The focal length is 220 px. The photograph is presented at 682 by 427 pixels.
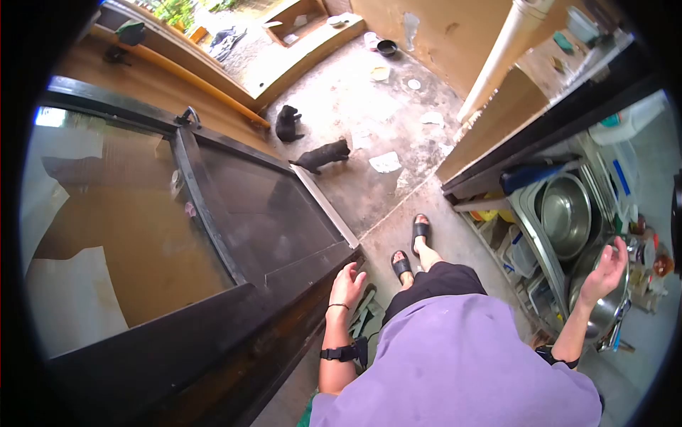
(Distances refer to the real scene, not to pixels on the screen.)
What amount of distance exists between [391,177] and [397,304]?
0.943 meters

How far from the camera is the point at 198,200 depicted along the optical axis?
0.396 m

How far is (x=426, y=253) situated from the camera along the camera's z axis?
1079mm

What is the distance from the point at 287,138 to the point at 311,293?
1.299m

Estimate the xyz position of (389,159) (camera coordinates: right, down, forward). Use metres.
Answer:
(0.227, -0.440, 1.405)

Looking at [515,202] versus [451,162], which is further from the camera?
[451,162]

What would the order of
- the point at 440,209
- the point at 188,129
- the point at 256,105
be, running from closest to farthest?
the point at 188,129 < the point at 440,209 < the point at 256,105

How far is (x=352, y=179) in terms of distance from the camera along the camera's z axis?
144.4cm

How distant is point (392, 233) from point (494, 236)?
0.684 m

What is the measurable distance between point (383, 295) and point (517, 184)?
3.518ft

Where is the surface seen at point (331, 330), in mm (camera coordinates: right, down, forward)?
(-53, 239, 456)

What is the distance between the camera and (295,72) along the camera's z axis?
1.372 meters

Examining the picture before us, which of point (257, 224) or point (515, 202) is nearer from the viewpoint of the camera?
point (515, 202)

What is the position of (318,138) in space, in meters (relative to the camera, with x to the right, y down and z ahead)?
(-0.268, -0.627, 1.488)

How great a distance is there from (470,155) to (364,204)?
830 millimetres

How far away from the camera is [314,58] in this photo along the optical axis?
53.02 inches

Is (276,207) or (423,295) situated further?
(276,207)

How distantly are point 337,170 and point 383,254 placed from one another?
640 mm

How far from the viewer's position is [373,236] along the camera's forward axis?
1.396 m

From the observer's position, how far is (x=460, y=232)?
50.07 inches

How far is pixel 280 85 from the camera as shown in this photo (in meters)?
1.436

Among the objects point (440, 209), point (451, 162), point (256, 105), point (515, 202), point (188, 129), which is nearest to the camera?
point (188, 129)

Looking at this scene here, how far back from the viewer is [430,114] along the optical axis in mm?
1331
